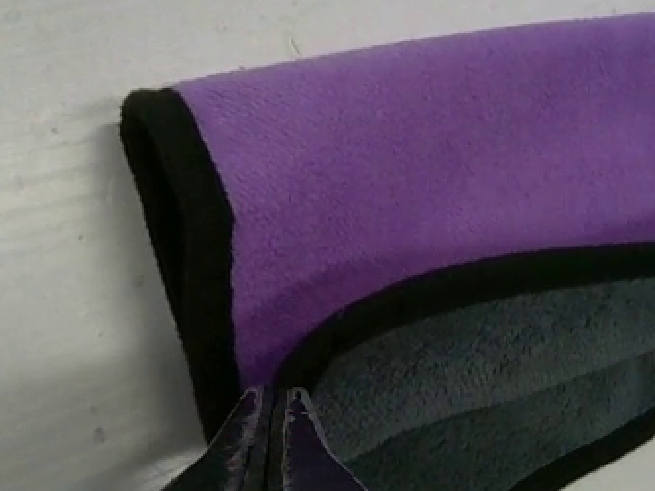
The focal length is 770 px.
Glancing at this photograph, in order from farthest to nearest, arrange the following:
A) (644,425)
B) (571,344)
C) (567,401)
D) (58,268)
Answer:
(644,425), (567,401), (571,344), (58,268)

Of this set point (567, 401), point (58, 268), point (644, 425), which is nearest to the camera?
point (58, 268)

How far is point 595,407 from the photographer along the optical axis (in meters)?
0.233

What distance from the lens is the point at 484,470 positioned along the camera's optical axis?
209 mm

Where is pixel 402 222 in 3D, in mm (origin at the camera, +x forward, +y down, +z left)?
(199, -6, -19)

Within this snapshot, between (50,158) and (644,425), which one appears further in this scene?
(644,425)

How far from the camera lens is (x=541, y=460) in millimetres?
223

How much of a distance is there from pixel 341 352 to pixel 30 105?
90 mm

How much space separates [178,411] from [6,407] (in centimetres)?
3.8

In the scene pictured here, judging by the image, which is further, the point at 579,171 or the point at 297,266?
the point at 579,171

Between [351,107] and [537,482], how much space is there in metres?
0.121

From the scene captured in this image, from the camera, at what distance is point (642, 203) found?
25.8 centimetres

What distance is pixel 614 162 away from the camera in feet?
0.825

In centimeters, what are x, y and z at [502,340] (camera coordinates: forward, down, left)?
(18.6, 2.3, -4.3)

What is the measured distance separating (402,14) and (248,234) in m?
0.099

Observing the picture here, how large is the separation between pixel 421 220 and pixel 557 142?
61 millimetres

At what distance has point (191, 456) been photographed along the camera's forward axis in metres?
0.179

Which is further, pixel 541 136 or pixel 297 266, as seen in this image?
pixel 541 136

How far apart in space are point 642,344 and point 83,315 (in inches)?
5.95

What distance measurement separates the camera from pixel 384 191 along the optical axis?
0.195 metres

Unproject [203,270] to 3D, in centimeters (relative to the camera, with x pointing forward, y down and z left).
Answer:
(16.4, 0.5, 2.6)

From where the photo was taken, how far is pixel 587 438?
0.766 ft

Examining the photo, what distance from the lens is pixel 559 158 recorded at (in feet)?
0.777
